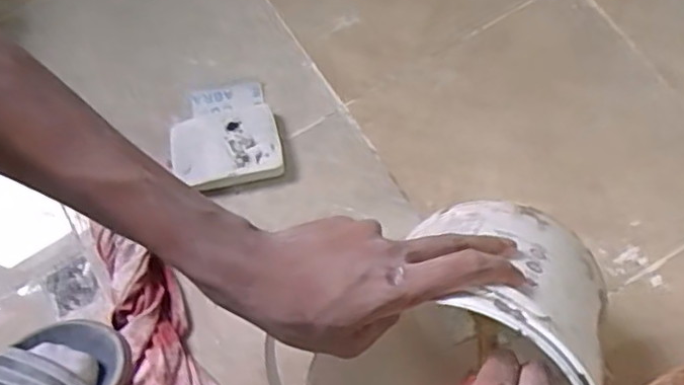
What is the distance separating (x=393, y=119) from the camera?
684mm

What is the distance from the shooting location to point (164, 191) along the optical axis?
13.65 inches

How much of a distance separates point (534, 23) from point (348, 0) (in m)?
0.20

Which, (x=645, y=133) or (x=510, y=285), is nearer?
(x=510, y=285)

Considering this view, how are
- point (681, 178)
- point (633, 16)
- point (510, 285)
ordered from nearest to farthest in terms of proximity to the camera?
point (510, 285), point (681, 178), point (633, 16)

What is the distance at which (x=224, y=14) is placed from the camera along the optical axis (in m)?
0.74

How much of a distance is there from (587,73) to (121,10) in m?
0.51

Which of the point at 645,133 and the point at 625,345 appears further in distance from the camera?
the point at 645,133

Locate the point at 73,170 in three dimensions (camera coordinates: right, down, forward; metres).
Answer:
(-0.134, -0.010, 0.320)

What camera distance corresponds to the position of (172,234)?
338mm

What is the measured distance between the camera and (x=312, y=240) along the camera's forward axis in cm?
37.4

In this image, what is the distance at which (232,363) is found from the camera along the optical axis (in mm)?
586

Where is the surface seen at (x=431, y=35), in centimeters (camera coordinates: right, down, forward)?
(9.2, -16.1, 70.9)

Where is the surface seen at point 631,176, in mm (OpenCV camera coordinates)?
(280, -13, 658)

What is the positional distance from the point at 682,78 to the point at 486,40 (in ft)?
0.66

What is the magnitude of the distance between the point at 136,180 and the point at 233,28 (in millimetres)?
428

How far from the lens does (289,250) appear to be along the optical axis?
367 millimetres

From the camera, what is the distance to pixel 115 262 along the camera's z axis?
606mm

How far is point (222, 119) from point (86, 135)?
340 millimetres

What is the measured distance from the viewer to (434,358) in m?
0.57

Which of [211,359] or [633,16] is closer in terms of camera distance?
[211,359]

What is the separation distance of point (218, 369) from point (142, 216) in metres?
0.29

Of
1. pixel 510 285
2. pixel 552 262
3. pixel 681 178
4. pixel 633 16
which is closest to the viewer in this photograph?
pixel 510 285
